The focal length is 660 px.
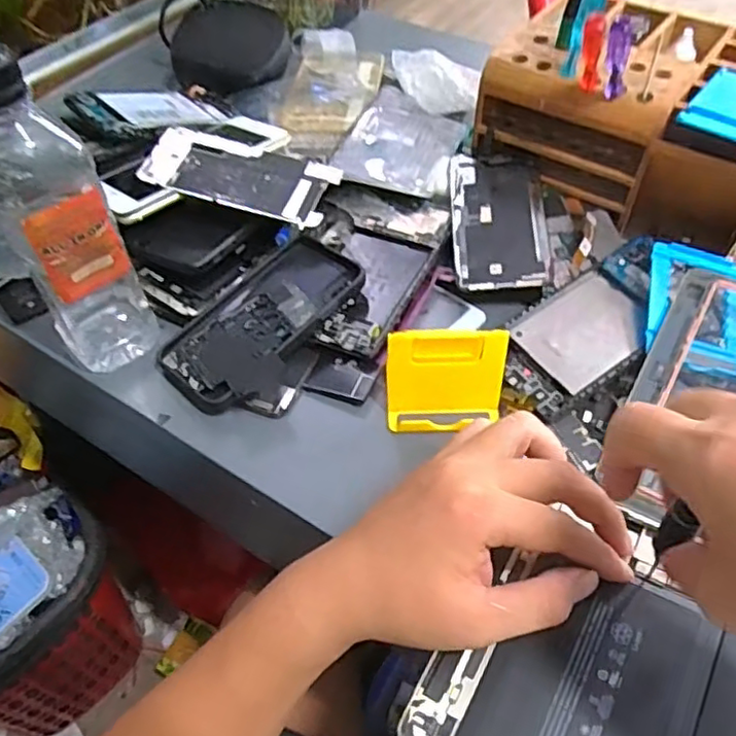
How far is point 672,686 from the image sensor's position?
296 mm

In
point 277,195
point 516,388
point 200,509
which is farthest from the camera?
point 200,509

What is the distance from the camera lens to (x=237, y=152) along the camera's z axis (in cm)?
51.8

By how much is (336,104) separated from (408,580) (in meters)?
0.48

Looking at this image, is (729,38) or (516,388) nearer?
(516,388)

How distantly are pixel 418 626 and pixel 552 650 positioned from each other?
0.07 meters

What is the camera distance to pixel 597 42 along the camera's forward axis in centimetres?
44.0

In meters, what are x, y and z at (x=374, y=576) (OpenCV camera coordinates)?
(0.003, 0.099, 0.298)

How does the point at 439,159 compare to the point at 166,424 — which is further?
the point at 439,159

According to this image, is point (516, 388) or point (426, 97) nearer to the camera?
point (516, 388)

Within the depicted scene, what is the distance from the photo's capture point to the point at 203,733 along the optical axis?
311 mm

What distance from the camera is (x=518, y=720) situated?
0.29 m

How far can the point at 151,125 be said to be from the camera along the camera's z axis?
542 mm

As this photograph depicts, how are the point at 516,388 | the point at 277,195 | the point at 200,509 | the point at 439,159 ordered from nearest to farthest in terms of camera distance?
the point at 516,388, the point at 277,195, the point at 439,159, the point at 200,509

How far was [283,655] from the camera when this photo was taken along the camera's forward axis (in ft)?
1.01

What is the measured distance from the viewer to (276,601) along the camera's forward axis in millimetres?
322

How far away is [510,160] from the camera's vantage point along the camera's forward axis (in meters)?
0.54

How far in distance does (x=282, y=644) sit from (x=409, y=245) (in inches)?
11.98

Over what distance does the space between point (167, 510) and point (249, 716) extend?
0.64 m

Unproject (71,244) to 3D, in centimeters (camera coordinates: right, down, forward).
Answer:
(-16.7, -6.7, 37.5)

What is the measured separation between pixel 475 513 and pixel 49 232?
27.2 centimetres

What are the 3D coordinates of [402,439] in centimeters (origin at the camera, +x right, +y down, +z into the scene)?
(2.2, 4.7, 41.7)

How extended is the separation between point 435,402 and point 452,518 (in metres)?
0.13
